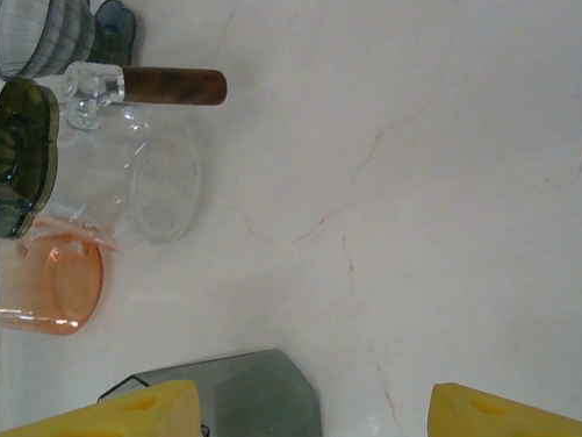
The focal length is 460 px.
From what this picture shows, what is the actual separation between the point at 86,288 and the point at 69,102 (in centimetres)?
18.4

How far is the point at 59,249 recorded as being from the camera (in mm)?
370

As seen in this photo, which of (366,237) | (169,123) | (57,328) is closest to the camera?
(366,237)

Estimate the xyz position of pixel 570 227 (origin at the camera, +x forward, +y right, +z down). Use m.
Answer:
(0.195, 0.124, 0.004)

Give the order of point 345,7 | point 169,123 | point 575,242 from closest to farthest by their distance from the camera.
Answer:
point 575,242 → point 345,7 → point 169,123

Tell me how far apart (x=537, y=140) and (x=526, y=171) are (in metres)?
0.015

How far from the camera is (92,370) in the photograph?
1.322 ft

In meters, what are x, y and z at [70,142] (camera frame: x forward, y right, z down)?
(0.270, -0.127, -0.044)

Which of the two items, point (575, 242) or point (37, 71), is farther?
point (37, 71)

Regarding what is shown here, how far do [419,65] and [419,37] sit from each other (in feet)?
0.053

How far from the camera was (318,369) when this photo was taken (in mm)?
264

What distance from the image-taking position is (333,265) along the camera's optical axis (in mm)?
266

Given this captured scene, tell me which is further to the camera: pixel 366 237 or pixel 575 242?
pixel 366 237

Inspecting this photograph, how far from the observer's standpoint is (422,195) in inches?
9.42

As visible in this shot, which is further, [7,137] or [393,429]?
[7,137]

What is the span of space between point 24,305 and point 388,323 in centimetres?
28.2

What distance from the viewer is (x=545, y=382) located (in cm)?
19.3

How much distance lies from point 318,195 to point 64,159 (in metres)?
0.149

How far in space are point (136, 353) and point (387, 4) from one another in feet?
1.022

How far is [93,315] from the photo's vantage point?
0.409m

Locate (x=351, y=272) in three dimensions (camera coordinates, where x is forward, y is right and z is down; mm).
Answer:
(259, 35, 31)

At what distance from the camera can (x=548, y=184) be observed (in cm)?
20.3

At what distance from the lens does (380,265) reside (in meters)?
0.249
